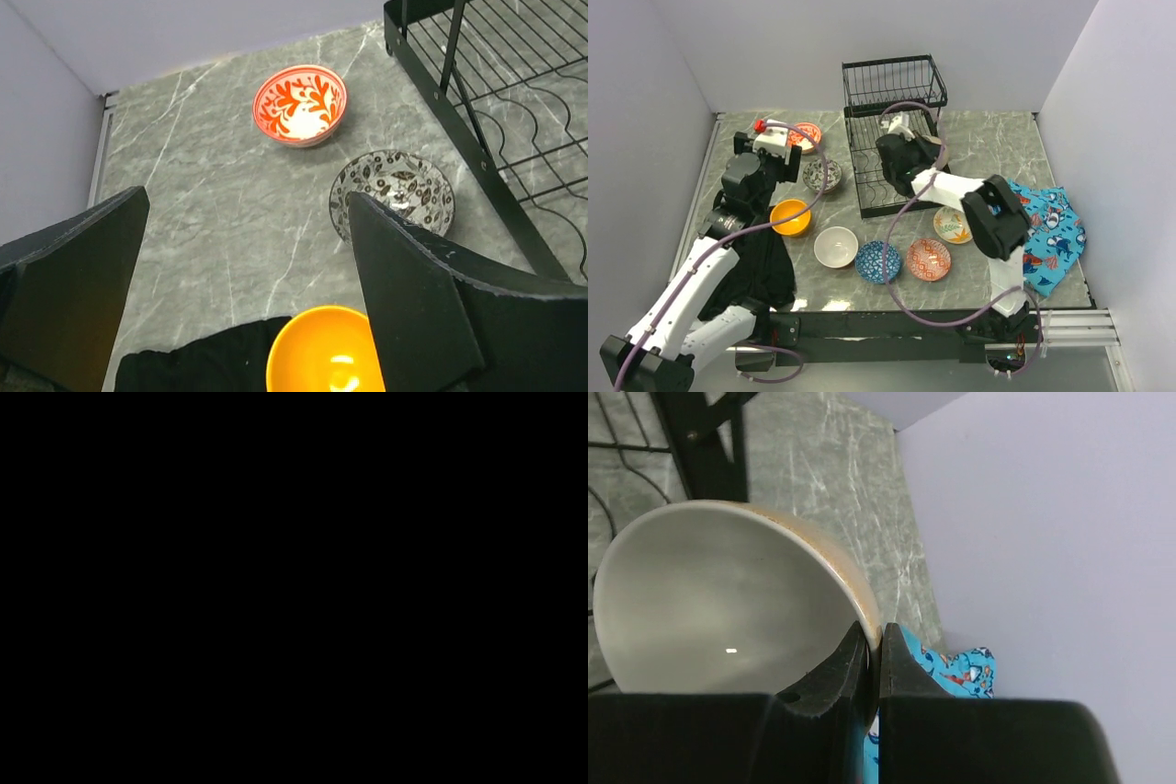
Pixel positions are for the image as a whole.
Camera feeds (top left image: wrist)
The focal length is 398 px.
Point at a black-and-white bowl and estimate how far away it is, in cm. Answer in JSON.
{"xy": [394, 196], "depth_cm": 43.0}
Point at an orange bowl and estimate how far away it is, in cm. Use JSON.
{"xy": [331, 351], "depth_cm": 35.6}
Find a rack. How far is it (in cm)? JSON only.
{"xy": [507, 88], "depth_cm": 47.2}
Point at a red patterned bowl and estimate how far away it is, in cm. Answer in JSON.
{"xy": [300, 105], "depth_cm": 52.3}
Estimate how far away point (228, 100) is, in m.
0.59
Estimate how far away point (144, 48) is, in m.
0.61
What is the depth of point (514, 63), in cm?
48.7
